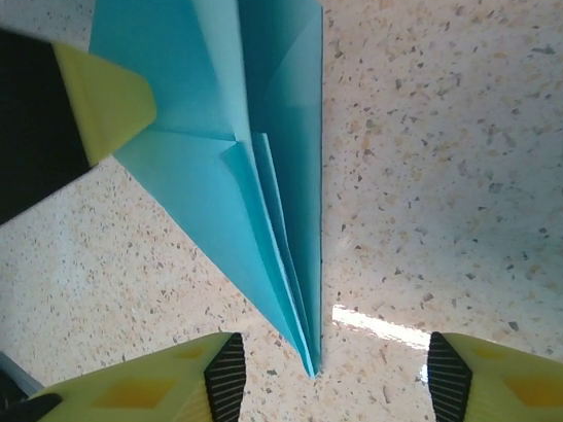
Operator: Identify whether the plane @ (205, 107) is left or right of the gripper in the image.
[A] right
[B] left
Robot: B
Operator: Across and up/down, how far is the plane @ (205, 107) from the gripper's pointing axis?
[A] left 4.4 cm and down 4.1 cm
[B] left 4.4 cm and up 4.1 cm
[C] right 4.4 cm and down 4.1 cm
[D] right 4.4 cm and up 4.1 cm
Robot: B
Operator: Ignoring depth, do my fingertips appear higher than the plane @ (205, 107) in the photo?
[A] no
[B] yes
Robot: A
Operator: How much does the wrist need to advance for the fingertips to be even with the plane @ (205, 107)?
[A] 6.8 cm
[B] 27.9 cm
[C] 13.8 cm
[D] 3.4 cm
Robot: A
